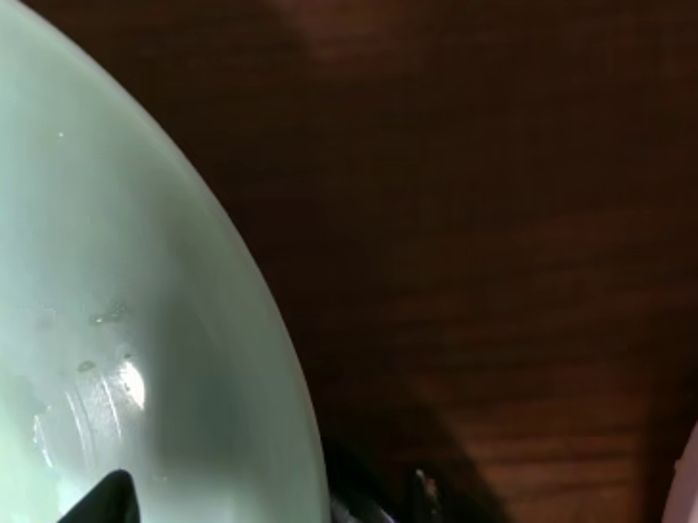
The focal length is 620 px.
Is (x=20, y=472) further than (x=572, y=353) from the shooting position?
No

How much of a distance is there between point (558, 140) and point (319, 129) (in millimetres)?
48

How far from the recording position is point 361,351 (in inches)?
5.03

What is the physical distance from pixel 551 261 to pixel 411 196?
1.22 inches

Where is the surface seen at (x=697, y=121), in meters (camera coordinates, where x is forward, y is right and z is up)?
(0.137, 0.068, 0.028)

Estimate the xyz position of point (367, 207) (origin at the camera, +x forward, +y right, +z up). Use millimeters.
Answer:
(129, 3, 11)

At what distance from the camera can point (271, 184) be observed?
5.01 inches

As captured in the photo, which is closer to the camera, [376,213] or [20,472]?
[20,472]

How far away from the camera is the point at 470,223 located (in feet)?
0.431

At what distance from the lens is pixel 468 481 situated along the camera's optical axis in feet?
0.422

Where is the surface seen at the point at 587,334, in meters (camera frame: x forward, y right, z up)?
(0.133, 0.047, -0.015)

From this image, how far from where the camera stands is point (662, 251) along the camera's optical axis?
0.444ft

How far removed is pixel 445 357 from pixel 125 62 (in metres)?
0.089

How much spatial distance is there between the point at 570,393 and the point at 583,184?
42 millimetres

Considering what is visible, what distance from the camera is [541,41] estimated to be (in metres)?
0.134

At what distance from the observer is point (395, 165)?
130mm

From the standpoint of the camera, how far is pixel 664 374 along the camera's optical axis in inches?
5.29

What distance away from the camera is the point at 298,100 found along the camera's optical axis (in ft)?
0.421

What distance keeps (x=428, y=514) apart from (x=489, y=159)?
0.076m

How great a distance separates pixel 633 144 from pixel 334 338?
71mm
